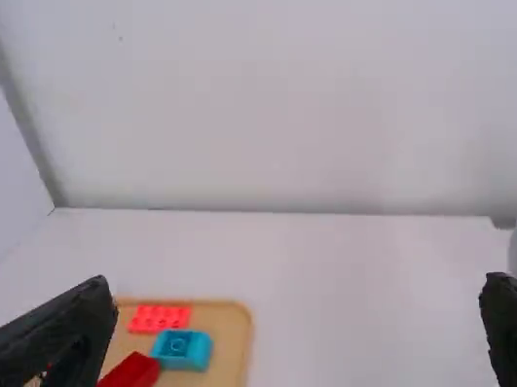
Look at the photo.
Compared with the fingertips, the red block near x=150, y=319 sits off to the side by 167 mm to the left.
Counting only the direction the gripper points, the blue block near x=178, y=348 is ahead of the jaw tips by 191 mm.
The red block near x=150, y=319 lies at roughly 429 mm from the camera.
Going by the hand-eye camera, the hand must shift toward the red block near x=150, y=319 down.
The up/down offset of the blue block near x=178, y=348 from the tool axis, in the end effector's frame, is 275 mm down.
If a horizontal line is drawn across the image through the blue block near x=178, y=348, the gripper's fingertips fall above it.
